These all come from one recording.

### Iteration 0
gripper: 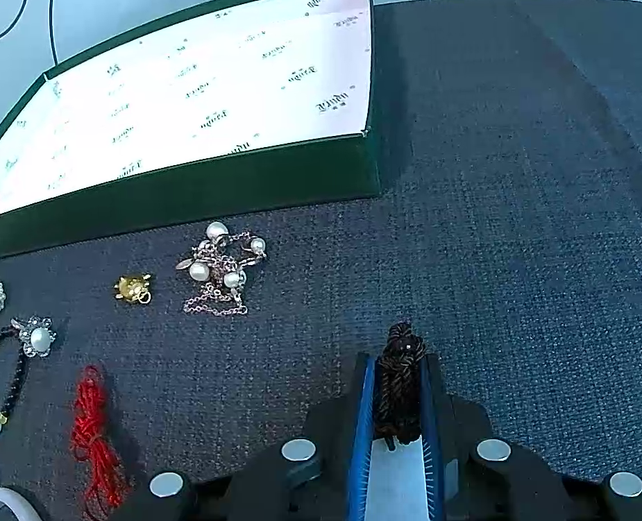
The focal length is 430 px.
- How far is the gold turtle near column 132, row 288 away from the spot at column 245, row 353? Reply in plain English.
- 65 mm
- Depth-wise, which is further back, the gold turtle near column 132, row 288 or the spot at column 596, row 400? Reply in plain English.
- It's the gold turtle near column 132, row 288.
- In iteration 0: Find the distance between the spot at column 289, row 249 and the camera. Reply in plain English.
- 172 mm or so.
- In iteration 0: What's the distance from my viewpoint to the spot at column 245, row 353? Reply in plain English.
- 151 mm or so.

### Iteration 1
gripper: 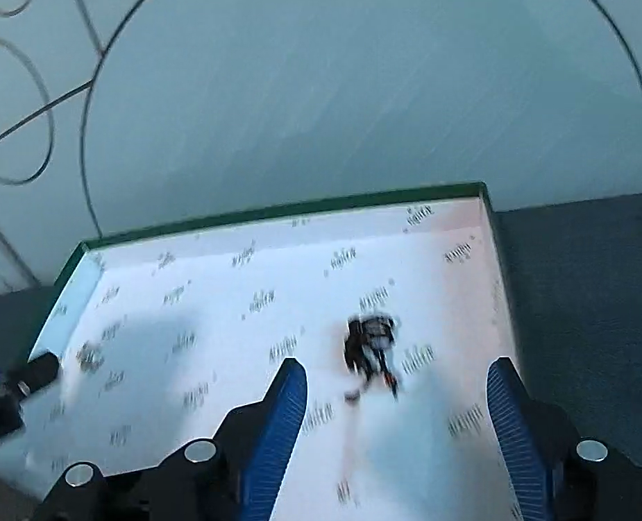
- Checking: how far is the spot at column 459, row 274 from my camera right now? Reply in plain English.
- Looks like 240 mm.
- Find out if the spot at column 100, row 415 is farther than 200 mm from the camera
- Yes.
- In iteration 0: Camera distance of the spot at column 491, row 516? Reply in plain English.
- Around 59 mm.
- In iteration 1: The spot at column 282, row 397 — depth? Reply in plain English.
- It's about 100 mm away.

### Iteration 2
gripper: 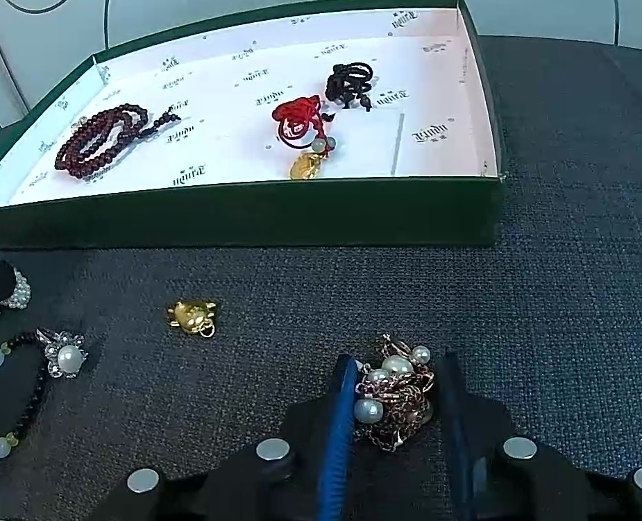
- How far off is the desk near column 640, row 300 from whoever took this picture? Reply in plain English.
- The camera is 123 mm from the desk near column 640, row 300.
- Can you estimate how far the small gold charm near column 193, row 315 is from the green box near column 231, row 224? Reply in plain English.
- That's roughly 38 mm.
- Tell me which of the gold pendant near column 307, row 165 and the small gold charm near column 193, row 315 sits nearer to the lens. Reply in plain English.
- It looks like the small gold charm is nearer.
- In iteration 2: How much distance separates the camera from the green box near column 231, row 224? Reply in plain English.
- Somewhere near 164 mm.
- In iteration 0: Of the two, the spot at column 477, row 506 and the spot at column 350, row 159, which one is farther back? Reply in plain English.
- The spot at column 350, row 159 is deeper.
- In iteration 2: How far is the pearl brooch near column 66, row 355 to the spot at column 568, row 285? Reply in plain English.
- 192 mm
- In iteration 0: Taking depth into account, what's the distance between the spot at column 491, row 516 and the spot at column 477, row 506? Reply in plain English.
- Approximately 3 mm.
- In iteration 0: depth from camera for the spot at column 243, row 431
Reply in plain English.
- 134 mm.
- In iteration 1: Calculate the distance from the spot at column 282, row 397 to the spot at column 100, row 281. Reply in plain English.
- Approximately 310 mm.
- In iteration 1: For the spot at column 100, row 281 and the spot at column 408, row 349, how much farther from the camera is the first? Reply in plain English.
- 129 mm behind.
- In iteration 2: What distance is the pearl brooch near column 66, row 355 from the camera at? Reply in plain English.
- Estimated at 144 mm.
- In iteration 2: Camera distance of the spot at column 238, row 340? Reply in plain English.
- Roughly 149 mm from the viewpoint.
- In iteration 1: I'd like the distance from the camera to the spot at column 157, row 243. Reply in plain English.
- Roughly 320 mm from the viewpoint.
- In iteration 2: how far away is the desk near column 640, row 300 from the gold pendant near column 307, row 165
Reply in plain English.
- Estimated: 150 mm.
